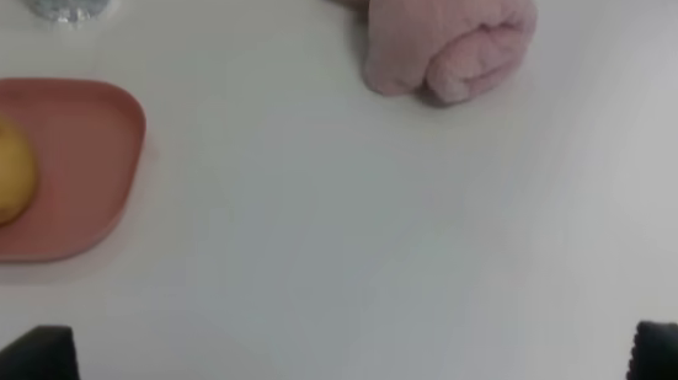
Q: Find a pink plate and give the pixel.
A: x=85, y=158
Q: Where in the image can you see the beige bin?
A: I'd need a view that shows the beige bin, and this one doesn't.
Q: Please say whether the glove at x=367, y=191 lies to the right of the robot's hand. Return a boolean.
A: I can't see the glove here.
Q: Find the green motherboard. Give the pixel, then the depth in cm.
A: No green motherboard in view, so I can't say.
